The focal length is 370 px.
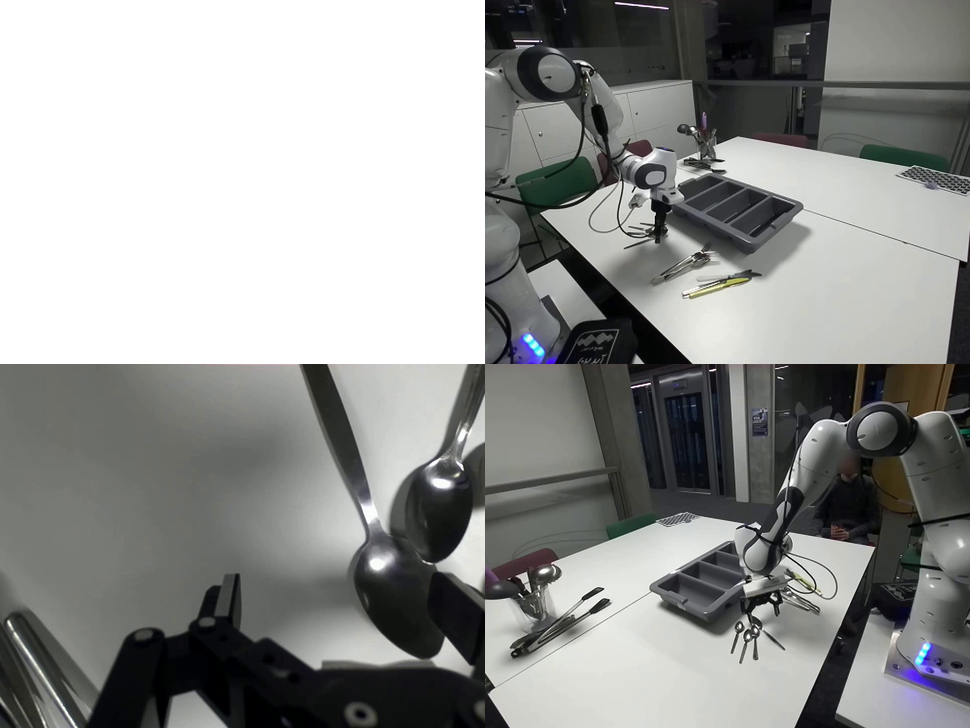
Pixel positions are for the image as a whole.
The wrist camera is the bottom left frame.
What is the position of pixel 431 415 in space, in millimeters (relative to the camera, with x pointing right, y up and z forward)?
(85, 59, 162)

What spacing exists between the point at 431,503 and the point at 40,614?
212 mm

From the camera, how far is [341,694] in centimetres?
7.4

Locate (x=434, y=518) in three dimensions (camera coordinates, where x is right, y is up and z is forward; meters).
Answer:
(0.085, 0.012, 0.157)

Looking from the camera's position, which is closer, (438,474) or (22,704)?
(438,474)

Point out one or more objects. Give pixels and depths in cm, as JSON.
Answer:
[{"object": "larger spoon", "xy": [394, 586], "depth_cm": 16.9}]

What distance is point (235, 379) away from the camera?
6.92 inches

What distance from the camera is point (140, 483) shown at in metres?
0.19

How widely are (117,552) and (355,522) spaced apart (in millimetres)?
124

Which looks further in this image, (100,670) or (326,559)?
(100,670)

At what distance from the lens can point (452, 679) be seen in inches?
3.20

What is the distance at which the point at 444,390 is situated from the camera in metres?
0.16

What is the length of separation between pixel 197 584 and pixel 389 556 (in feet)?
0.32

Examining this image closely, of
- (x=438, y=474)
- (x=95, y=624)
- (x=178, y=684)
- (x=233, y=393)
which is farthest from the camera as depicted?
(x=95, y=624)

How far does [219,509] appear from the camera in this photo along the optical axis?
0.19m

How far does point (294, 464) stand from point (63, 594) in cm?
14.4

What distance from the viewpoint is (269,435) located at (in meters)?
0.18

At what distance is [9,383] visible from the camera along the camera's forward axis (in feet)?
0.65
